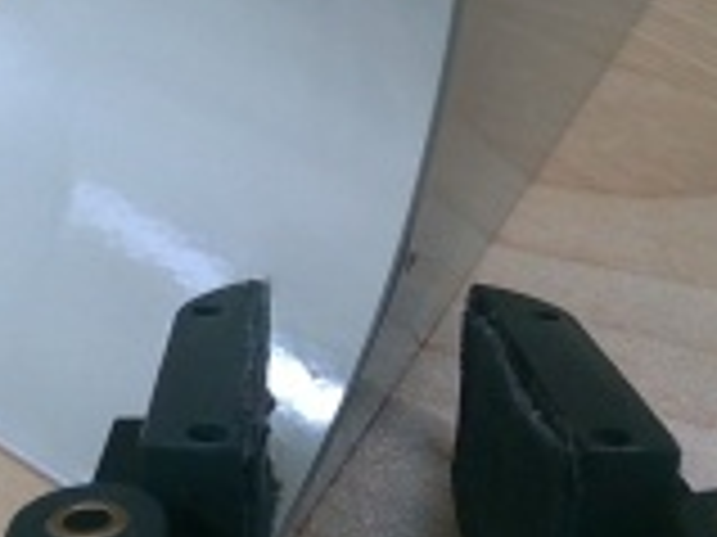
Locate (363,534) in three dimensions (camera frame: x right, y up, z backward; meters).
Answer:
(0.000, -0.029, -0.107)

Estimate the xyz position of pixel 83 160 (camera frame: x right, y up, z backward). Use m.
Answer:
(-0.038, 0.015, -0.135)

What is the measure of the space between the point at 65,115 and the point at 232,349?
69mm

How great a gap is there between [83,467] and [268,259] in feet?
0.116

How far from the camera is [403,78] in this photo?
0.145 meters

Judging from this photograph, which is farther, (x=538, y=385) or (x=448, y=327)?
(x=448, y=327)

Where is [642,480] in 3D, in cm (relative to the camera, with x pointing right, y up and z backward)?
(2.0, -1.5, -7.0)

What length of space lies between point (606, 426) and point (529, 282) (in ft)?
0.179

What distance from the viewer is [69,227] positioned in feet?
0.421

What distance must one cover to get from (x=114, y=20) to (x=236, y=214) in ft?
0.139

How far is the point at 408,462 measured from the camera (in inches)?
4.39

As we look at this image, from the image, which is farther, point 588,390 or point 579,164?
point 579,164

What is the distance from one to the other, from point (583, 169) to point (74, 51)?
7.6cm

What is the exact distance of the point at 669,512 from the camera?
2.76 inches

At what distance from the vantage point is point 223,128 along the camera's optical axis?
0.456 ft

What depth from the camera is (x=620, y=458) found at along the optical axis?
69 millimetres

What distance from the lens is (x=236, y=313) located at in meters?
0.091

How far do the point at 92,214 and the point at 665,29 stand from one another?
89 mm

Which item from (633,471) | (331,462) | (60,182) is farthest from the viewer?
(60,182)

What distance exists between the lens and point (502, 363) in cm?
8.5

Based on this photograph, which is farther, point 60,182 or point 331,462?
point 60,182

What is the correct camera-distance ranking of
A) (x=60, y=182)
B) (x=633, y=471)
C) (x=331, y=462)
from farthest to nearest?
(x=60, y=182)
(x=331, y=462)
(x=633, y=471)

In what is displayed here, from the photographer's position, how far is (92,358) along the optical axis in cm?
11.7
